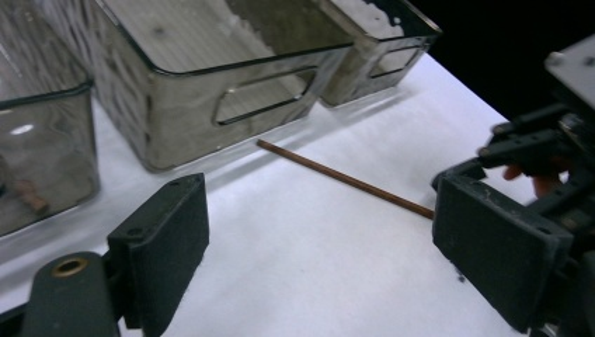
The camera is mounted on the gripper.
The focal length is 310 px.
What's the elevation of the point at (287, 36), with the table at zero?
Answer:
Its height is 3.7 cm.
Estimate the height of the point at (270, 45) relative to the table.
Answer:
It's 1.7 cm up.
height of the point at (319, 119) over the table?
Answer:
It's 0.0 cm up.
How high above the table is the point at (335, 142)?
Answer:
Its height is 0.0 cm.
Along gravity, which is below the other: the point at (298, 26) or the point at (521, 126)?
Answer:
It's the point at (298, 26).
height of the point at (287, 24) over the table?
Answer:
Its height is 4.5 cm.
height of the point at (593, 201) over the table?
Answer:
It's 9.5 cm up.
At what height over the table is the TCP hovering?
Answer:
The drop is 8.5 cm.
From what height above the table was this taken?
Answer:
The camera is at 16.6 cm.
